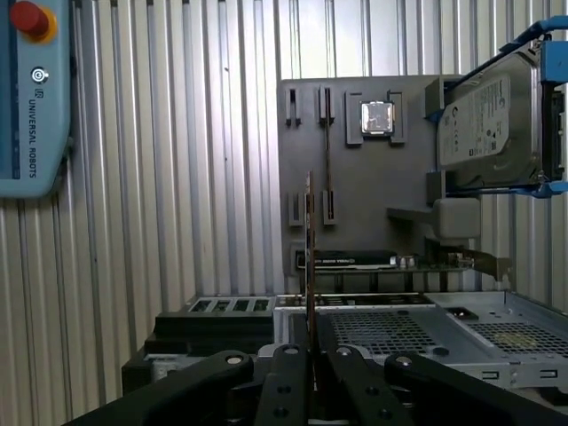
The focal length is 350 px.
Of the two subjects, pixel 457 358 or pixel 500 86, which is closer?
pixel 457 358

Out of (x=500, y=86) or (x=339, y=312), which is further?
(x=339, y=312)

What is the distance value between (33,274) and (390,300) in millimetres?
398

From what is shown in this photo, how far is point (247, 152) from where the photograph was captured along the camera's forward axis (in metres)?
0.39

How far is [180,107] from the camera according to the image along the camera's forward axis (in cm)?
38.7

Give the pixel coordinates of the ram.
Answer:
(311,240)

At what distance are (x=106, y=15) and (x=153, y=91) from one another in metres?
0.10

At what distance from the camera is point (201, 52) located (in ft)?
1.26

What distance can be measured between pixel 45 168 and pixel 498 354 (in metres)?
0.43

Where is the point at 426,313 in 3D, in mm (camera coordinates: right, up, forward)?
(130, -89, 320)

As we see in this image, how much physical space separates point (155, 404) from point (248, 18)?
0.40 meters

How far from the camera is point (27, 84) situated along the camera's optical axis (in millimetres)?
349

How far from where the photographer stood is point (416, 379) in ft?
0.32

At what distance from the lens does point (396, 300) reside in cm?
36.0

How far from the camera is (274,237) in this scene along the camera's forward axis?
39.2cm

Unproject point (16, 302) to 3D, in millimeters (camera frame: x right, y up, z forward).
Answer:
(-309, -98, 399)

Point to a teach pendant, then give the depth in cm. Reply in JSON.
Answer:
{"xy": [31, 97], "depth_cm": 34.9}

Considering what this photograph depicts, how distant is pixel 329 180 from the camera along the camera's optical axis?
0.37 meters

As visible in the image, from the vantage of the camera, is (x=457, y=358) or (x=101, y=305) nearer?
(x=457, y=358)
